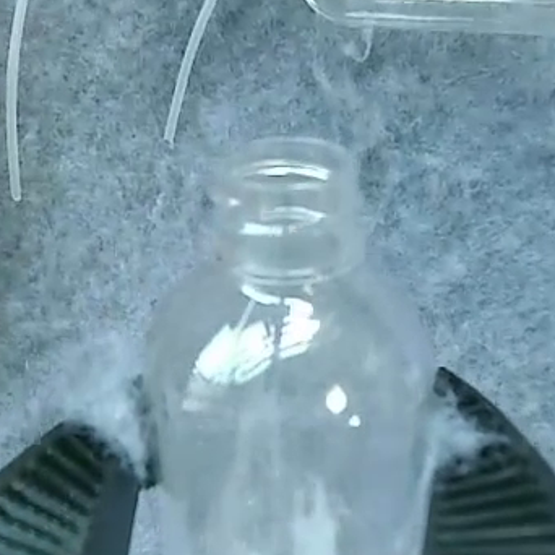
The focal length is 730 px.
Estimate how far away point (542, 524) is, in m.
0.090
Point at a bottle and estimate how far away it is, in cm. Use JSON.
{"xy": [252, 482], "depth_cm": 12.4}
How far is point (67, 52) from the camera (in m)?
0.226
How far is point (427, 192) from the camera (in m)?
0.214
